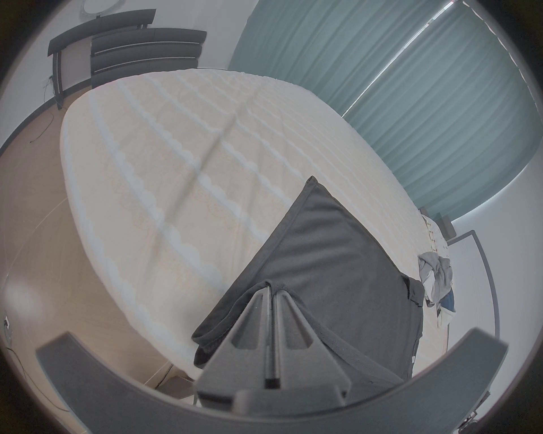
quick check: the spot at pixel (342, 162) or the spot at pixel (213, 204) closer to cam? Reply in plain English. -> I'd say the spot at pixel (213, 204).
For this image, is the spot at pixel (359, 328) less than 40 cm away from the camera? Reply YES or NO. -> YES
Can you see whether the spot at pixel (337, 262) or the spot at pixel (252, 147) is farther from the camera? Reply in plain English. -> The more distant is the spot at pixel (252, 147).
Measure how far the spot at pixel (213, 204) and the spot at pixel (359, 328) are from each other. Use centimeters. Reply in plain English. -> That's roughly 28.4 cm.
